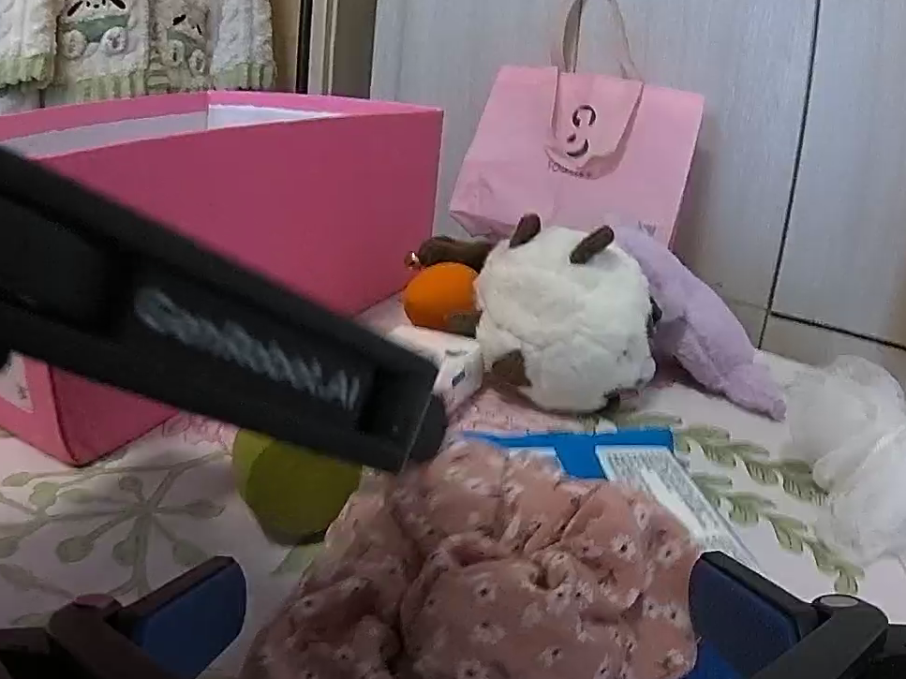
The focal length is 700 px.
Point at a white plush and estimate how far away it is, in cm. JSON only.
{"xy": [580, 320], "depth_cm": 27.3}
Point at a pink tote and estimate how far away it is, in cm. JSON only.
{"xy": [585, 152], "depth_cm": 90.5}
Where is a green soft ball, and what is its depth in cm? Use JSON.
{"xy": [293, 490], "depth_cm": 19.9}
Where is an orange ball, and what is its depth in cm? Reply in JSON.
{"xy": [439, 291], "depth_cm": 33.5}
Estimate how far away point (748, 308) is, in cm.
101.3
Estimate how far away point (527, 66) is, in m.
0.993
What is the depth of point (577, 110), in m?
0.912
